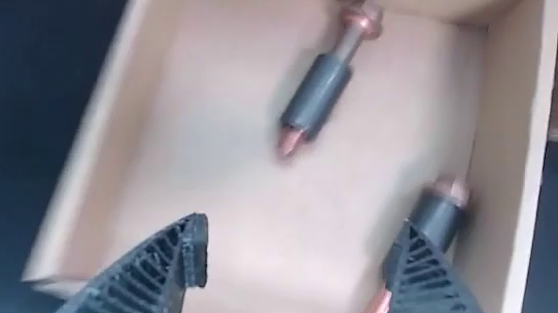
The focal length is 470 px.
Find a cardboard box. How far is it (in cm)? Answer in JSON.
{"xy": [230, 16], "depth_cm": 20.9}
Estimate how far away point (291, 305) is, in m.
0.183
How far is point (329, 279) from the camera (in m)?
0.184
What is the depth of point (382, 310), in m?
0.174
